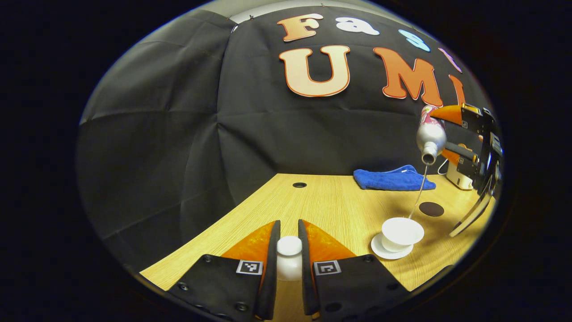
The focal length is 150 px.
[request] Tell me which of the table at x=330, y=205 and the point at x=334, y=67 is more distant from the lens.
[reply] point at x=334, y=67
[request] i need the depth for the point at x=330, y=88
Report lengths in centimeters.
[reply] 51.2
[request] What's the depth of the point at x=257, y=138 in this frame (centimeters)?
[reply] 66.0
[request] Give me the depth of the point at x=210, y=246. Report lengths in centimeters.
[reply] 19.7
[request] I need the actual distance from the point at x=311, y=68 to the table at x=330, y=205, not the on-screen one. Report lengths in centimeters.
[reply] 63.8
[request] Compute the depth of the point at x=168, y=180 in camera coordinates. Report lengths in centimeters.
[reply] 36.5
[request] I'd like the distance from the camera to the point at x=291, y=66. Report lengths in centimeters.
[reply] 52.5
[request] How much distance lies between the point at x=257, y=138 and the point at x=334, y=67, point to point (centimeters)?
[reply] 53.0
